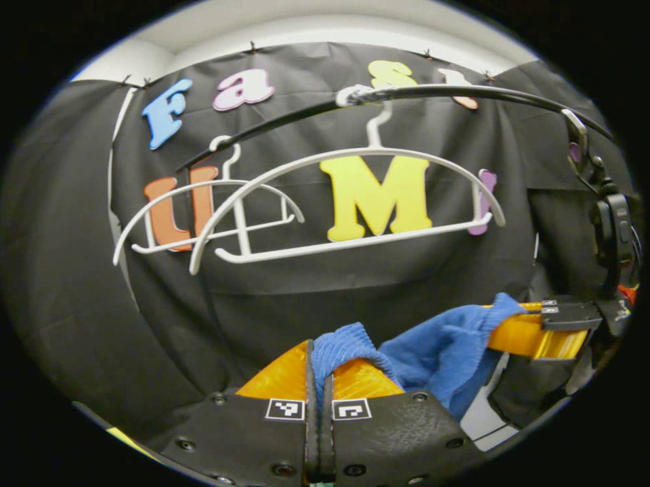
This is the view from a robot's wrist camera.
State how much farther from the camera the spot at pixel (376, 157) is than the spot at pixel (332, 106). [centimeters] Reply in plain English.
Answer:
Around 38.6 cm deeper.
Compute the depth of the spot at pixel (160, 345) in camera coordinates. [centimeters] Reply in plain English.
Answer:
The camera is 55.8 cm from the spot at pixel (160, 345).
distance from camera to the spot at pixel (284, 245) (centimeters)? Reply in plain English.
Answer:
That's 61.5 cm.
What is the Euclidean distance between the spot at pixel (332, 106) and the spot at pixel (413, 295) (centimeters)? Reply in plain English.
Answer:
I'd say 65.0 cm.
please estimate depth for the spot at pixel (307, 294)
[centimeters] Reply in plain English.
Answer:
About 61.3 cm.
